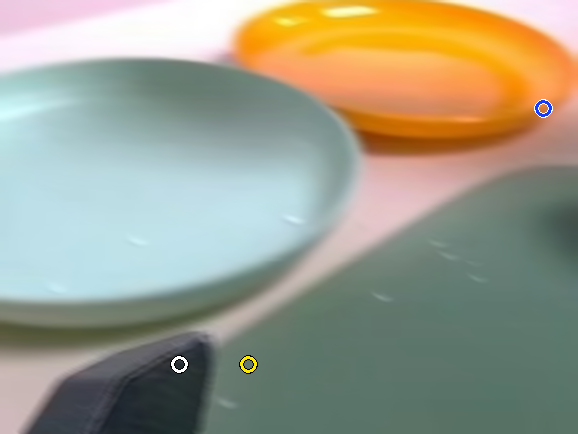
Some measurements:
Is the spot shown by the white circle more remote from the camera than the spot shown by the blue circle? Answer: no
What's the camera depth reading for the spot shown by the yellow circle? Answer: It's 22.8 centimetres away.
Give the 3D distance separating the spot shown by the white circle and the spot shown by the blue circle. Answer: About 32.6 centimetres, straight-line.
